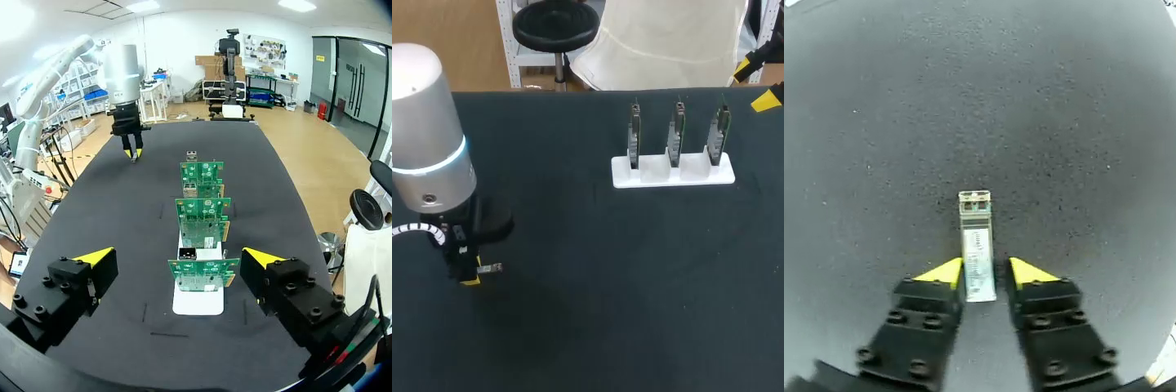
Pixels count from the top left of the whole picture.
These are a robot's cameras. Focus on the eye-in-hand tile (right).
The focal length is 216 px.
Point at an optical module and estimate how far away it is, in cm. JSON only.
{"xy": [978, 246], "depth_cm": 9.9}
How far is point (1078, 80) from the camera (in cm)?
10.9
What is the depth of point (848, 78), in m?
0.104
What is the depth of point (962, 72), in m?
0.106
